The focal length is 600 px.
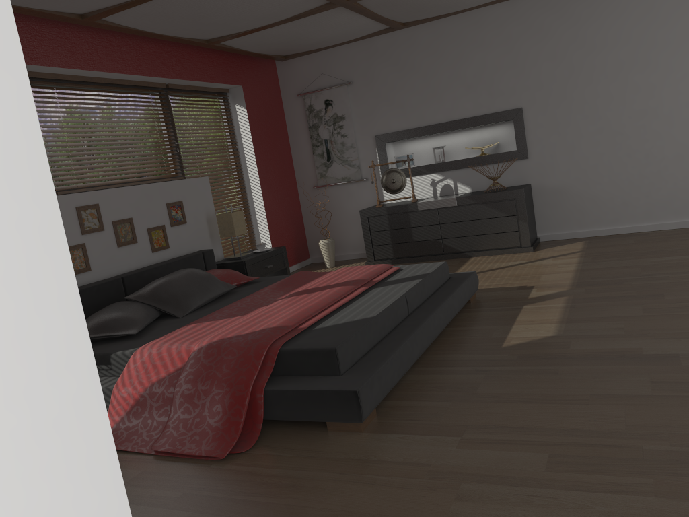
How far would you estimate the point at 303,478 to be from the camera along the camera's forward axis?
6.97ft

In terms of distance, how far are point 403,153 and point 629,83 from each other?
94.3 inches

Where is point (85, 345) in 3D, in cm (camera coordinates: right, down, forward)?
(-9, 3, 21)

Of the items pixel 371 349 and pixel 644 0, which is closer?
pixel 371 349

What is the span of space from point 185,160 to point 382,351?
146 inches

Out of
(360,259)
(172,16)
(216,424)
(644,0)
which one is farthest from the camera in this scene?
(360,259)

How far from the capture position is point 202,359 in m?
2.77

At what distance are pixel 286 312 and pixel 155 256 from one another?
2.09 m

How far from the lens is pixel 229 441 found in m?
2.43

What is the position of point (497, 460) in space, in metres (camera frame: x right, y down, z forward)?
(0.52, 0.69, 2.03)

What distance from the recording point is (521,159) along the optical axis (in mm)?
6062

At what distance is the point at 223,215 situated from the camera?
536 cm

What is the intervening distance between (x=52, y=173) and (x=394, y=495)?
3.63 m

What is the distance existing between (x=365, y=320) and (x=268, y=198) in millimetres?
3918

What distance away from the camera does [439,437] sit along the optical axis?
2.26 meters

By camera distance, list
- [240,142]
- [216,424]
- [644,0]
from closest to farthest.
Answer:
[216,424] < [644,0] < [240,142]

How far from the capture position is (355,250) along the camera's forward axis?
23.2 ft

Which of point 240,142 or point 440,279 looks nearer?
point 440,279

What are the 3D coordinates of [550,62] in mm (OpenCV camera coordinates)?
(2000, -1896, 5787)

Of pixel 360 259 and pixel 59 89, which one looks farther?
pixel 360 259

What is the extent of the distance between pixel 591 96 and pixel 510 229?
149 centimetres

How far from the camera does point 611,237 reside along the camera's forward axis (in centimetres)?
574

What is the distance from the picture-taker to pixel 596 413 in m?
2.25
